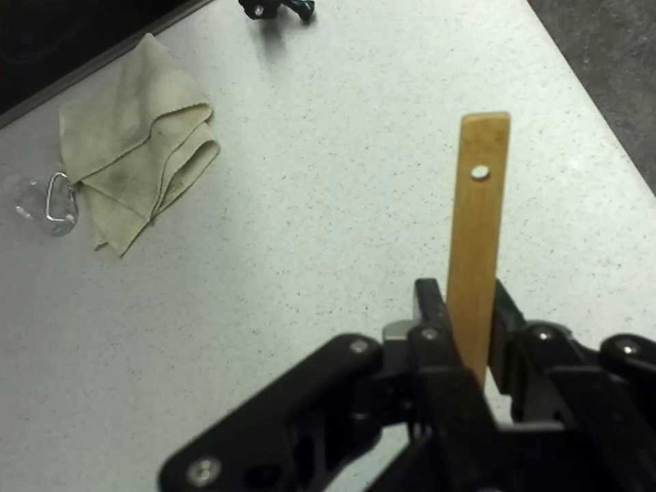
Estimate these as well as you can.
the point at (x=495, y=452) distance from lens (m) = 0.077
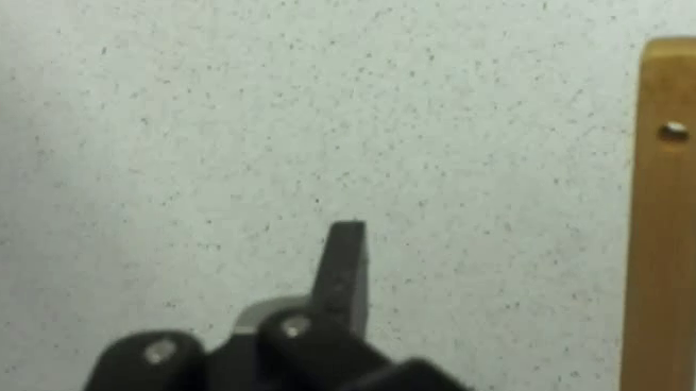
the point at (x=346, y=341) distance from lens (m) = 0.115
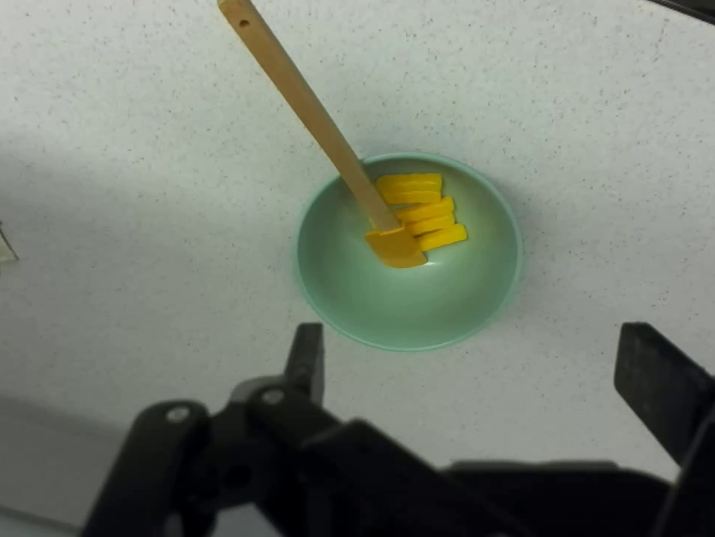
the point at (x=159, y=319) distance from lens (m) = 0.555
